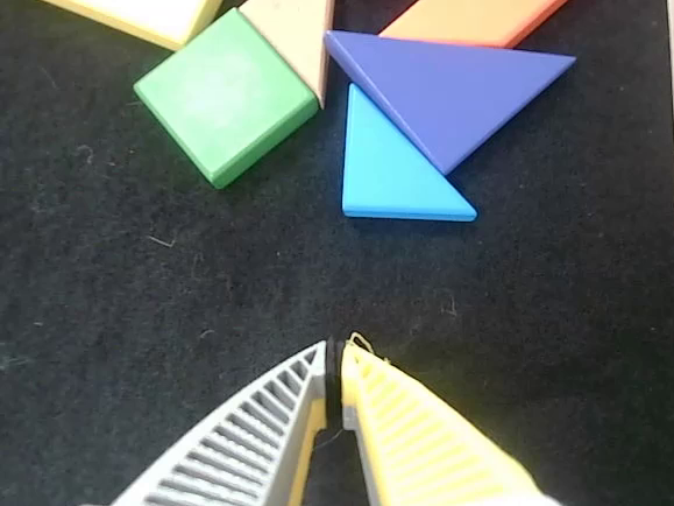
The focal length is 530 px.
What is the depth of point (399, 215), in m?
0.14
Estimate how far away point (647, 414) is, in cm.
13.5
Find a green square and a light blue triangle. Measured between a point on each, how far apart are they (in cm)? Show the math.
Green square: pixel (227, 93), depth ≈ 14.5 cm
Light blue triangle: pixel (396, 173), depth ≈ 14.0 cm
Difference in the image plane ≈ 5.1 cm
Depth difference = 14.5 − 14.0 = 0.5 cm
Total distance = √(difference in the image plane² + depth difference²) = √(5.1² + 0.5²) = 5.1 cm
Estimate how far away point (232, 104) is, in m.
0.14
